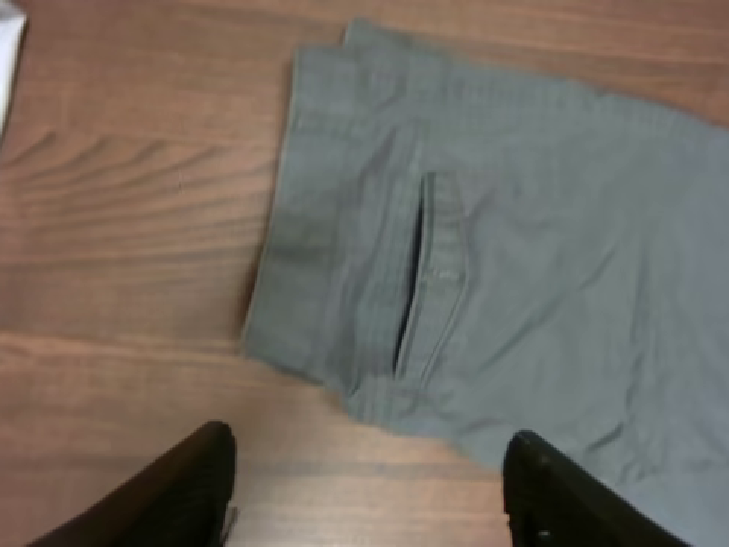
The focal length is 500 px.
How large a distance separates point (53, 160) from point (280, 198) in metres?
0.140

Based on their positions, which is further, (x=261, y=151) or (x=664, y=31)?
(x=664, y=31)

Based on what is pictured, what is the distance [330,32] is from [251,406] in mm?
245

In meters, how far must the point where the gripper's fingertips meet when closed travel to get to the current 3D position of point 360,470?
0.240

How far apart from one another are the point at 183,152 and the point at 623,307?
299 millimetres

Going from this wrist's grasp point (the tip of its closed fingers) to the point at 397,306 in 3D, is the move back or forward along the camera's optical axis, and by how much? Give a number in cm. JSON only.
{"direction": "forward", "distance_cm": 19.4}

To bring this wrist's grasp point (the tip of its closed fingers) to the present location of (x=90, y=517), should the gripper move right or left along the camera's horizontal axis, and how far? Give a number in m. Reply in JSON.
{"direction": "left", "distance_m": 0.034}

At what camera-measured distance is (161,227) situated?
1.000 ft

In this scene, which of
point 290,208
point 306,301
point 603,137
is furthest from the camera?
point 603,137

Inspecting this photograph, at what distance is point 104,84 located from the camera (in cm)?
30.3

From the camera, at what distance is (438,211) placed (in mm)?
297

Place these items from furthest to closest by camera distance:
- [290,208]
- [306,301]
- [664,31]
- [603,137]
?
[664,31], [603,137], [290,208], [306,301]

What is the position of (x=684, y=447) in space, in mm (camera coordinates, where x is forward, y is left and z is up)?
(311, -207, -112)

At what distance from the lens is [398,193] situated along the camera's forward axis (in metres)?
0.300

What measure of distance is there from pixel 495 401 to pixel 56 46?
1.119 feet

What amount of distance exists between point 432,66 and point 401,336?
0.559 ft

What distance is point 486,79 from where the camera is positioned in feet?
1.012

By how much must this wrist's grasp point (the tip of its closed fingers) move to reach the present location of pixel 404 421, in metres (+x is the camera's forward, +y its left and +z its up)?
(0.186, -0.022, -0.051)

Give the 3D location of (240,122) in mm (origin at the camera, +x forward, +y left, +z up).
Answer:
(312, 78, 95)

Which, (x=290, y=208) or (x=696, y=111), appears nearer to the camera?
(x=290, y=208)

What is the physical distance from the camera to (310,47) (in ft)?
0.952

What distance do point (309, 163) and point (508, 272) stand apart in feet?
0.444

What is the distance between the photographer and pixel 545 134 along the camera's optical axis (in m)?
0.309

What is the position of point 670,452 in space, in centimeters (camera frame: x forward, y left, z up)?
(30.9, -19.6, -11.4)

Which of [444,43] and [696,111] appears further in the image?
[696,111]

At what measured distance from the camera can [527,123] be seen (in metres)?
0.308

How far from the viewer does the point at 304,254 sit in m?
0.278
